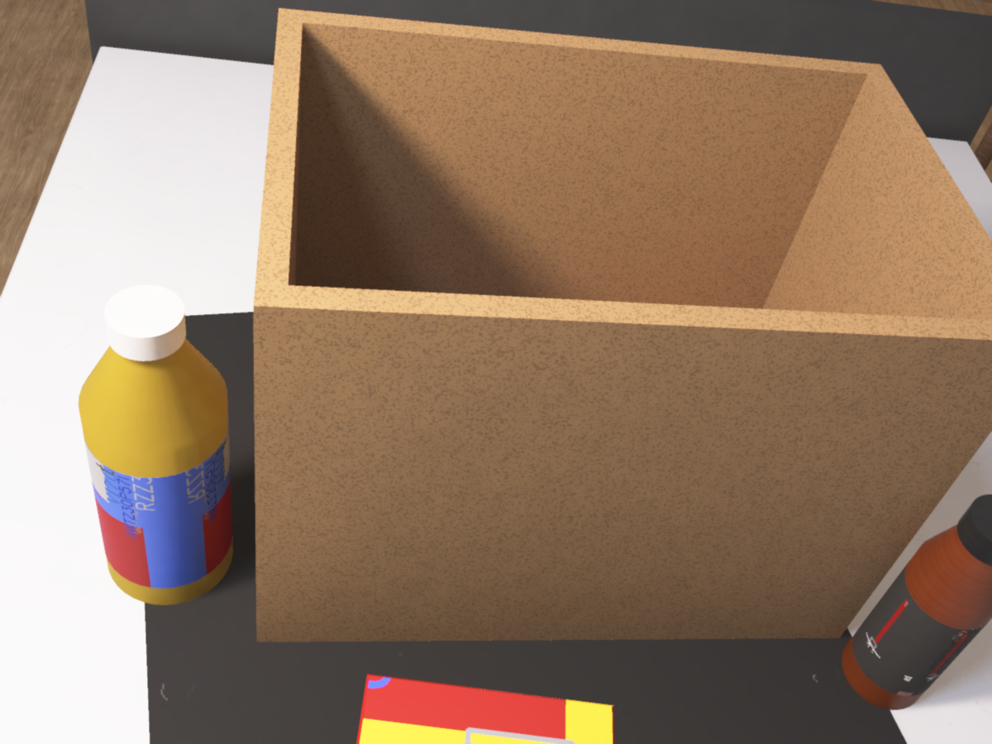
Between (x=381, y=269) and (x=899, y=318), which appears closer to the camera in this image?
(x=899, y=318)

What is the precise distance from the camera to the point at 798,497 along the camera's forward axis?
0.473 meters

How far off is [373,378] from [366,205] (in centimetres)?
20.1

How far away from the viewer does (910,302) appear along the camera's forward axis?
1.624 ft

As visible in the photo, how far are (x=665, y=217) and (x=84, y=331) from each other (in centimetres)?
34.4

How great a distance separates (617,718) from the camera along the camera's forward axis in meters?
0.519

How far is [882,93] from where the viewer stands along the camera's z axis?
529 millimetres

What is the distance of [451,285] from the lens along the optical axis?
61.8 cm

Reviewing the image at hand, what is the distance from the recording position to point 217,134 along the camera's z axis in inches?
31.23

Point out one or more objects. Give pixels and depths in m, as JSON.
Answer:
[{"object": "bottle", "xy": [158, 452], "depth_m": 0.443}]

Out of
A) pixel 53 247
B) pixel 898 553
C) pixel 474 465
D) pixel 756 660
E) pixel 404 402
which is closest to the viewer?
pixel 404 402

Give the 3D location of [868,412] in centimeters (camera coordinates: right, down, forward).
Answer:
(14.9, 1.6, 43.4)

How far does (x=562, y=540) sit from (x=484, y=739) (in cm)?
17.7

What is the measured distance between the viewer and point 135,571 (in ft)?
1.657

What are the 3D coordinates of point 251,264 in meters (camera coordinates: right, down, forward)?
(-0.158, -0.069, 0.702)

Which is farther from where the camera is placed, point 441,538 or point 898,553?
point 898,553

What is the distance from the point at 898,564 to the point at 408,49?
38.8 centimetres

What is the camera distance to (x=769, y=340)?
0.398 metres
